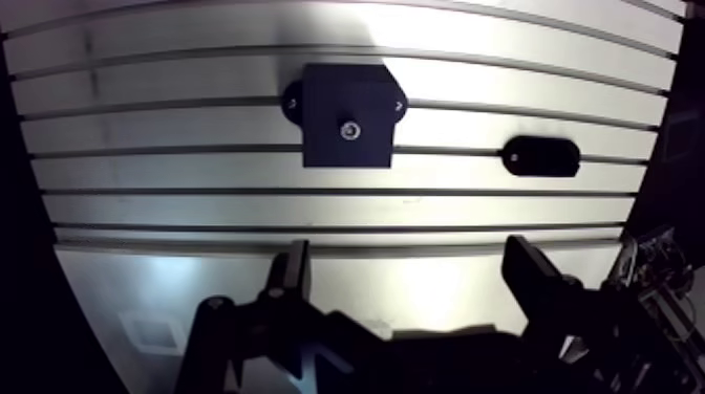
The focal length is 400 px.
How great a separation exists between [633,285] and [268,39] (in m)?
2.16

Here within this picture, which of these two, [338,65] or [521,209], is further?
[521,209]

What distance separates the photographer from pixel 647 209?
1.67 metres

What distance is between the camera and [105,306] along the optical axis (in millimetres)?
492

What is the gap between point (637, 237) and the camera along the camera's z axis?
172.1 centimetres

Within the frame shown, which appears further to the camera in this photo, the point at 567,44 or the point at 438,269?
the point at 438,269

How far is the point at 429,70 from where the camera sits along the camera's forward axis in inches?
14.26

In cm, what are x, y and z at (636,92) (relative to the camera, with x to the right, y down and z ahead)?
(35.9, -13.0, 37.2)

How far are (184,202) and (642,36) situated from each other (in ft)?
1.85

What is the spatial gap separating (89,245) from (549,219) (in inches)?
23.18

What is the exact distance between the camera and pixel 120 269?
1.503ft

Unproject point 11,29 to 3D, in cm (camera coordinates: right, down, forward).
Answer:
(-35.6, -18.7, 30.1)

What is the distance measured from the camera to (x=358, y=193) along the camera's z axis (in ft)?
1.42

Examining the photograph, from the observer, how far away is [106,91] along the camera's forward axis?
353 mm

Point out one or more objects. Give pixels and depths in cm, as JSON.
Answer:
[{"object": "slotted tabletop", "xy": [157, 210], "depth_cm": 43.0}]

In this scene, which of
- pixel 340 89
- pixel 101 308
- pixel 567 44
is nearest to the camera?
pixel 340 89

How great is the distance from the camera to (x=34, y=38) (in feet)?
1.02

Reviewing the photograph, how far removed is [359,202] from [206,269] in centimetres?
20.1
